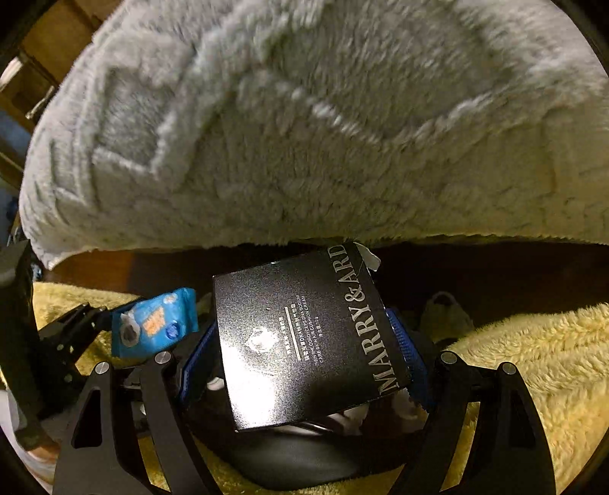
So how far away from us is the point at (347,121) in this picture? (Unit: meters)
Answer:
0.06 meters.
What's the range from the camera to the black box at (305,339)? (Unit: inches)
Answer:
3 inches.
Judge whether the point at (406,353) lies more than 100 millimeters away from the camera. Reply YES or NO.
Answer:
NO.
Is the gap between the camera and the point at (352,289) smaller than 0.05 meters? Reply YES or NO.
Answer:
NO.
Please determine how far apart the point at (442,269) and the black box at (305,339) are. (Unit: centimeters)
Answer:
40 centimeters.
